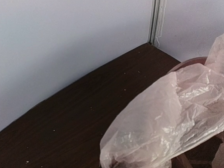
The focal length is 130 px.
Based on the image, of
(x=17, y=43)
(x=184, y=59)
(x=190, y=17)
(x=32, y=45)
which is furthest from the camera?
(x=184, y=59)

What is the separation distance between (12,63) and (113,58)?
1.367 ft

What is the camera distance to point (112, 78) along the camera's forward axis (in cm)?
51.1

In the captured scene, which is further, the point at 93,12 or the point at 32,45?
the point at 93,12

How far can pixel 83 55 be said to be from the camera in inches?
18.90

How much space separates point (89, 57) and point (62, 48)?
0.128 meters

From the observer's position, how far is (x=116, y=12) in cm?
46.2

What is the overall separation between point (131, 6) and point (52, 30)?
33.5cm

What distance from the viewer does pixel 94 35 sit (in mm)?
462

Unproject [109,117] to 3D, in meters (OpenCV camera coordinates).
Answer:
(-0.006, 0.104, 0.400)

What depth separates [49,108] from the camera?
1.406ft

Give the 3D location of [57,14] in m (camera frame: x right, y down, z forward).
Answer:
(-0.158, -0.206, 0.329)

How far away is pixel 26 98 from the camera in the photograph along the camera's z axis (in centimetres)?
39.8

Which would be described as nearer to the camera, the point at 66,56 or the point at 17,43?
the point at 17,43

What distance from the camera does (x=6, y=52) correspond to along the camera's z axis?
281mm

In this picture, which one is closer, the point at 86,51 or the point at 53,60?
the point at 53,60

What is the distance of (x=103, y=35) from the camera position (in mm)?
489

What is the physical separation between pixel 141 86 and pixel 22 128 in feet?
1.515

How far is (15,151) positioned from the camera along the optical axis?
313 mm

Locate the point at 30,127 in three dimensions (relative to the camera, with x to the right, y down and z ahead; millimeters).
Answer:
(-278, 145, 374)

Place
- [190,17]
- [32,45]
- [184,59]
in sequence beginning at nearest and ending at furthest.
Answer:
1. [32,45]
2. [190,17]
3. [184,59]

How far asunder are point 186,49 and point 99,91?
0.478 m

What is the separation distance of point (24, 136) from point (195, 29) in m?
0.806
